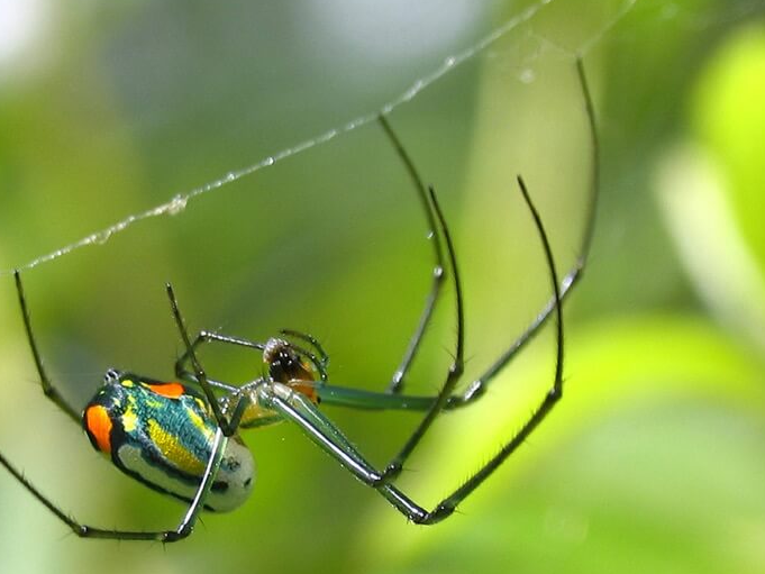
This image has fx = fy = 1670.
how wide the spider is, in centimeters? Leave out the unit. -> 1.2
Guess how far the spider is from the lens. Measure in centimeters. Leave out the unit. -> 5.0
